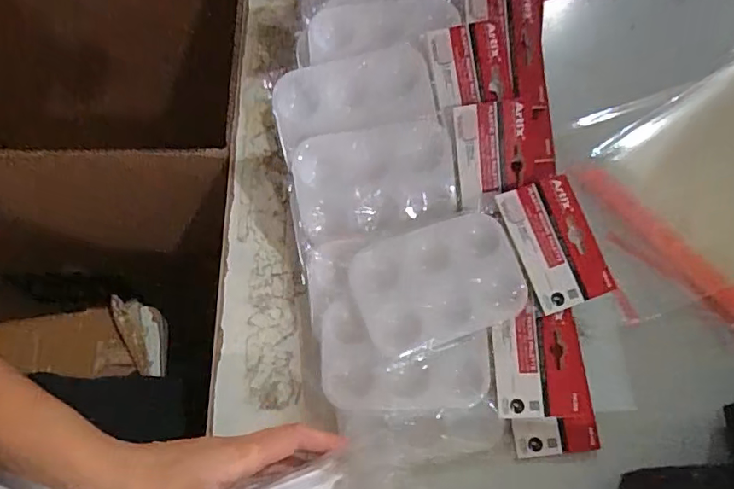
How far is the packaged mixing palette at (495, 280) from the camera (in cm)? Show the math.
Edges: (360, 318), (592, 232)
Actual span ≈ 18.7 cm
Span in pixels = √((592 − 360)² + (318 − 232)²) = 247 px
Focal length ≈ 530 px
Depth = focal length × actual span / span in pixels = 530 × 18.7 / 247 = 40.1 cm
